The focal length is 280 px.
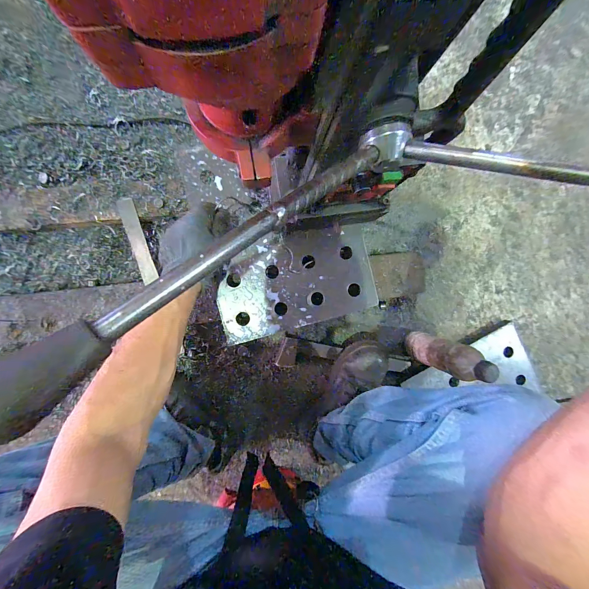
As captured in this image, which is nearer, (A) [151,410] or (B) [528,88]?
(A) [151,410]

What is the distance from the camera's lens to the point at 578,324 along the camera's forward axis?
0.700 metres

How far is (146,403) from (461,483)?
13.31 inches

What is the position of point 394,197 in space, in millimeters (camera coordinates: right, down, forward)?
(235, -229, 661)

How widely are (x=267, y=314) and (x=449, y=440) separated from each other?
0.340 metres

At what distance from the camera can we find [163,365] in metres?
0.317

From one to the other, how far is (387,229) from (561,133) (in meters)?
0.551

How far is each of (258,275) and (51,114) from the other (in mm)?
529

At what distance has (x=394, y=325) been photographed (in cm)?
65.8

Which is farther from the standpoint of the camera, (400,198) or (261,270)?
(400,198)

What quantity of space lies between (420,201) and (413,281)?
191 millimetres

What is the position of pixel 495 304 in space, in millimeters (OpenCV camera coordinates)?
(492, 25, 685)

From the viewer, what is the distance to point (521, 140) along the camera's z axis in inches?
26.97

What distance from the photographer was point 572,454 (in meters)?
0.211

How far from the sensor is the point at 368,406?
497 mm

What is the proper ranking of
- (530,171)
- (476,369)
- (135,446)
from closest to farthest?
1. (530,171)
2. (135,446)
3. (476,369)

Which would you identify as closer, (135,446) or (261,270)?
(135,446)

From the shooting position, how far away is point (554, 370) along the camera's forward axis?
0.693 m

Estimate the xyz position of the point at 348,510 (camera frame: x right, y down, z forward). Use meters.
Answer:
(0.070, 0.280, 0.362)

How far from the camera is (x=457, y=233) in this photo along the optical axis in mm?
683

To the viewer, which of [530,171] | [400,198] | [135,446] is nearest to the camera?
[530,171]

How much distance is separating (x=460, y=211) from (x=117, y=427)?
77.4cm

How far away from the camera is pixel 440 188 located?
0.667 m
